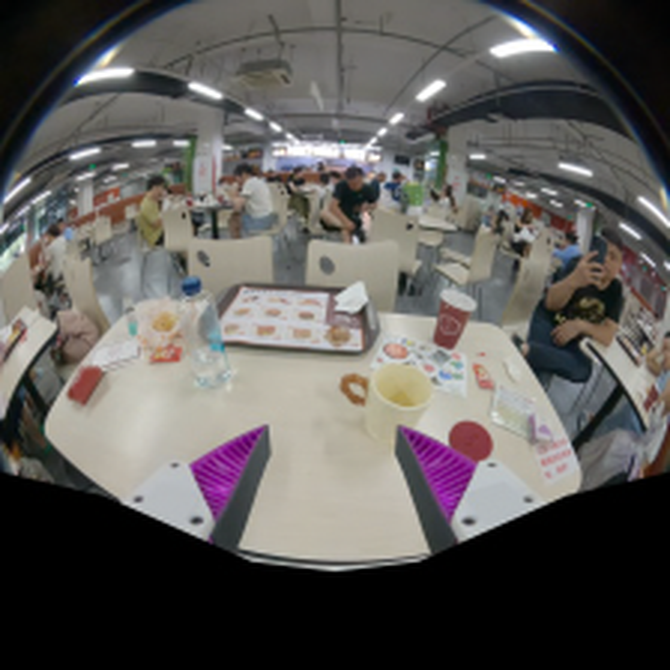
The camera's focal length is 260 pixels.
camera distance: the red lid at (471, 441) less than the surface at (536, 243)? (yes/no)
Yes
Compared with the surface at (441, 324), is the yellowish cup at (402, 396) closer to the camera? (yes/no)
Yes
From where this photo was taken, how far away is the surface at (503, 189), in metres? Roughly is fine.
5.87 metres
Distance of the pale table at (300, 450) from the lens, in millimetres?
360 millimetres
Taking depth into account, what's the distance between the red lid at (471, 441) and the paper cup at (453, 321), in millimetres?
276 millimetres
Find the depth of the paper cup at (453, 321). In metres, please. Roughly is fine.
0.55 metres
